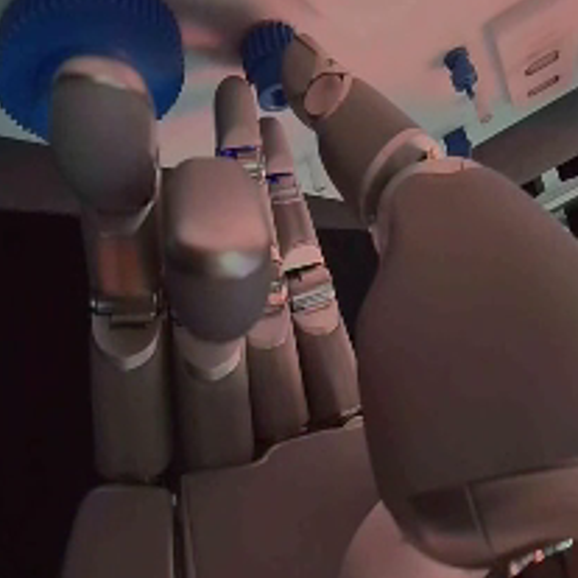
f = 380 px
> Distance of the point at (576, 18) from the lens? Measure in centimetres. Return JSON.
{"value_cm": 13.3}
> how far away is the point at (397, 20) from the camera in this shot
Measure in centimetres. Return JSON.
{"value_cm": 12.9}
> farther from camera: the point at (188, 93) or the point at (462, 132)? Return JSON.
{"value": "point at (462, 132)"}
